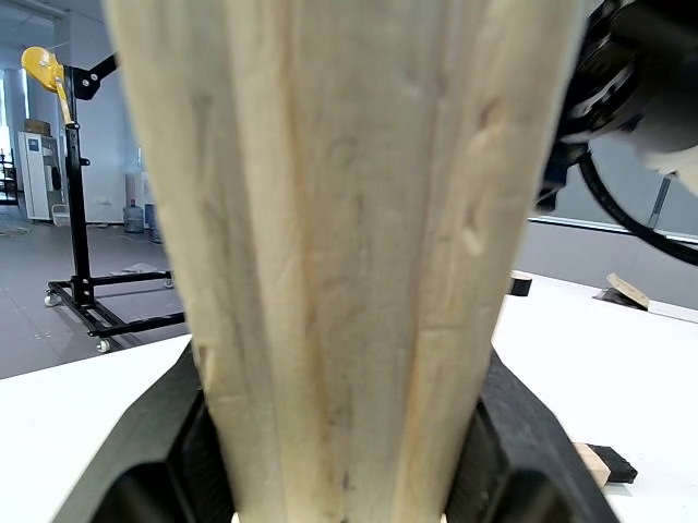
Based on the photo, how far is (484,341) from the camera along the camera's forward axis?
0.182 ft

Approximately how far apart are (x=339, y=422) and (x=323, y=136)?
4.7cm

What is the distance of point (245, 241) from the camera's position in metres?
0.05

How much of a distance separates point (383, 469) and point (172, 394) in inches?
1.64

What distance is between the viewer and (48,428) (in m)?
0.26

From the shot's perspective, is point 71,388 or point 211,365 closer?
point 211,365

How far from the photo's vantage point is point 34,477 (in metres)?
0.21

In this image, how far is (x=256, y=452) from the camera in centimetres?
6.2

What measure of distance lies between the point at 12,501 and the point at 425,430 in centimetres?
28.1

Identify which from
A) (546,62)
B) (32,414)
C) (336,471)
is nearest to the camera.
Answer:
(546,62)

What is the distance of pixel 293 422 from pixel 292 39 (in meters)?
0.06

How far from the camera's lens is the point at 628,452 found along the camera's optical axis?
321mm

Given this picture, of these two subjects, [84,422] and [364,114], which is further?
[84,422]

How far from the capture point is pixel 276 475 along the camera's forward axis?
64 millimetres

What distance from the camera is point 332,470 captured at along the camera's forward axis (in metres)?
0.06

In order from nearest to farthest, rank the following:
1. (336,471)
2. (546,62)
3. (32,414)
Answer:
1. (546,62)
2. (336,471)
3. (32,414)

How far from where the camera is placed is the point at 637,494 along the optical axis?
0.27m

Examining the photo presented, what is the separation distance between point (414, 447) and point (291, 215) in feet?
0.15

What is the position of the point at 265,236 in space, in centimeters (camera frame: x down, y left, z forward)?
(-0.7, 1.2, 4.8)

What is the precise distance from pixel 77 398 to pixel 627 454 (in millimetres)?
516

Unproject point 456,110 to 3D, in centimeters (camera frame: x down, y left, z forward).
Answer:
(-2.3, -1.4, 4.3)

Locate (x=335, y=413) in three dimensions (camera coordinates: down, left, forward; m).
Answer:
(0.023, 0.002, 0.058)

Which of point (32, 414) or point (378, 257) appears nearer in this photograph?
point (378, 257)
